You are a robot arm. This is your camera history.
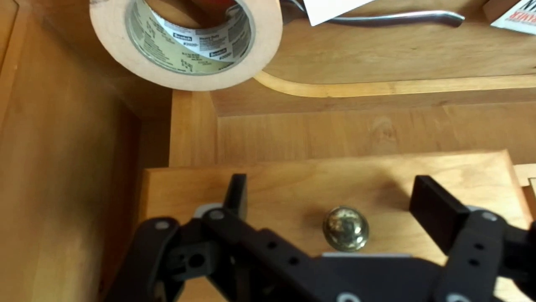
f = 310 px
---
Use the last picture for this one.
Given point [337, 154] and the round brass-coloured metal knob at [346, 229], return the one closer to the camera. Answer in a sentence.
The round brass-coloured metal knob at [346, 229] is the nearer one.

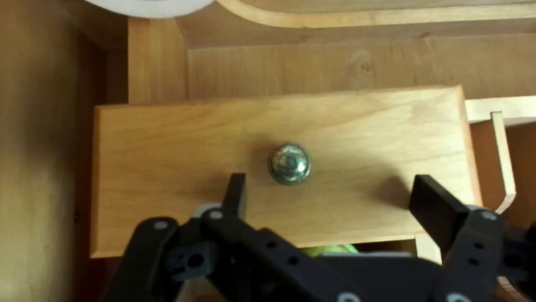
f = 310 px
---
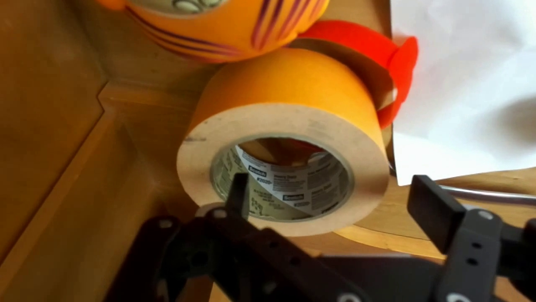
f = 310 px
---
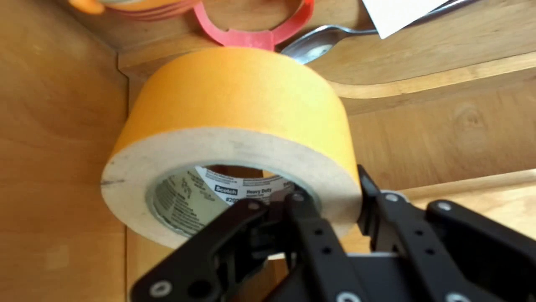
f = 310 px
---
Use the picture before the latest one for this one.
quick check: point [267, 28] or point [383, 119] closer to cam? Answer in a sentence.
Point [267, 28] is the nearer one.

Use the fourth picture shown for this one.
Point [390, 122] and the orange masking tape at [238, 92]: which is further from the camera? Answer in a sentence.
Point [390, 122] is farther.

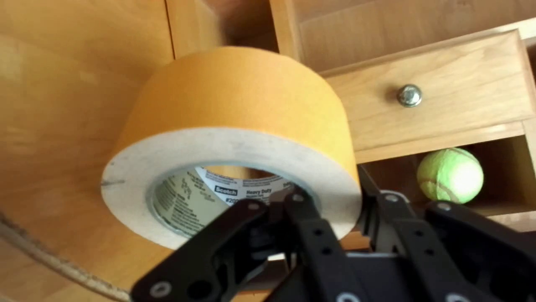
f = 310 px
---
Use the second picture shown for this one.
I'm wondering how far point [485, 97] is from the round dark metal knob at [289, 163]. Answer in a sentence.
I get 14.4 in.

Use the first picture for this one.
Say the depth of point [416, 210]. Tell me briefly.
Estimated at 6.1 in.

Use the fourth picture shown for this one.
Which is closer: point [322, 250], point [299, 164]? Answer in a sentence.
The closer one is point [322, 250].

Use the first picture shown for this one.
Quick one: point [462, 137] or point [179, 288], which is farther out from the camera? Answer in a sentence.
It would be point [462, 137].

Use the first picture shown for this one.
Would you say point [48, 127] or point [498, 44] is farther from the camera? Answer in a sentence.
Point [498, 44] is the more distant one.

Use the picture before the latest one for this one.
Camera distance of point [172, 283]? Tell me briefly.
3.2 in from the camera.

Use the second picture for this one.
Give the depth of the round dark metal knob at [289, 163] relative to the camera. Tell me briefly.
Maybe 6.2 in.

